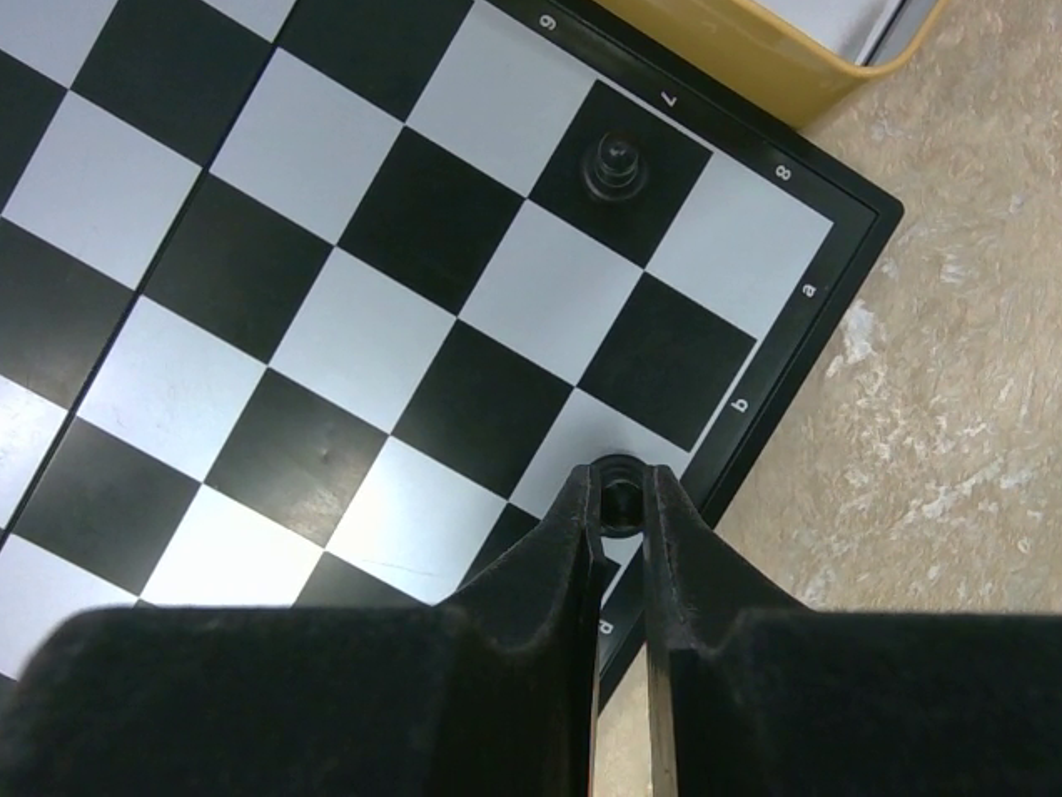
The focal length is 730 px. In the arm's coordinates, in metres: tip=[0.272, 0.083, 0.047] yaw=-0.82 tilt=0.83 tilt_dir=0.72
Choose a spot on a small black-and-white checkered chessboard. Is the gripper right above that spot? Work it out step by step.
Small black-and-white checkered chessboard: at (296, 321)
Going straight down, the gripper lands at: (621, 465)
Error right in the picture ≈ -0.074 m
Error up in the picture ≈ 0.034 m
Picture right, in the arm's axes = (cos(yaw), sin(yaw)) = (cos(-0.82), sin(-0.82)) = (0.682, -0.731)
Picture up, in the arm's axes = (-sin(yaw), cos(yaw)) = (0.731, 0.682)
Move = error right × picture right + error up × picture up = -0.074 × (0.682, -0.731) + 0.034 × (0.731, 0.682) = (-0.026, 0.077) m
Target = tip + move = (0.272, 0.083) + (-0.026, 0.077) = (0.246, 0.160) m
Length of the move = √((-0.026)² + 0.077²) = 0.081 m
Lined up (within 0.02 m)? 0.081 ≥ 0.02, so no
